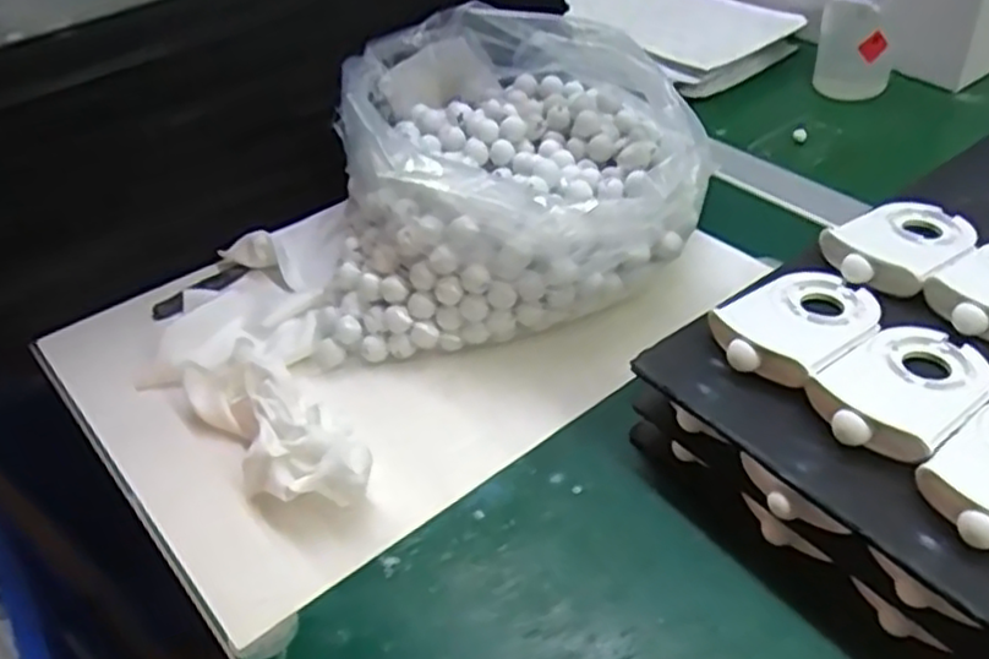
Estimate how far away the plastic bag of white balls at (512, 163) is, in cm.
49.6
